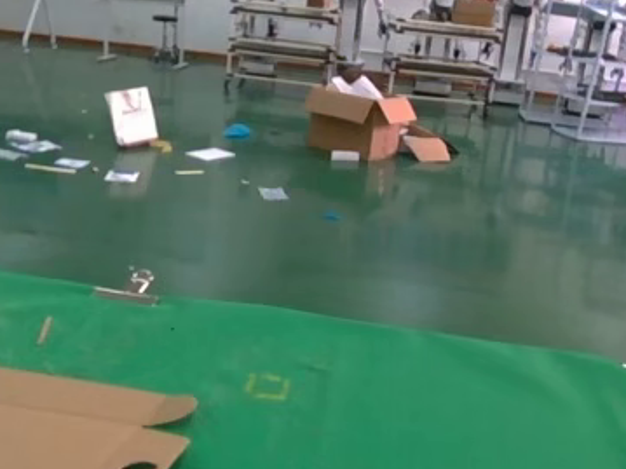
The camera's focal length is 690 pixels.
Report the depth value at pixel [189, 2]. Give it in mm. 5986 millimetres
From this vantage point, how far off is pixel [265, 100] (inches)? 214.5 inches
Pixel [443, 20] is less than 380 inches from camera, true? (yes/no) yes
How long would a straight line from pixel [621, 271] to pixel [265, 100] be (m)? 3.227 metres
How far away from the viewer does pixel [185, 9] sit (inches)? 236.6 inches
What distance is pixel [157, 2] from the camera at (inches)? 236.1 inches
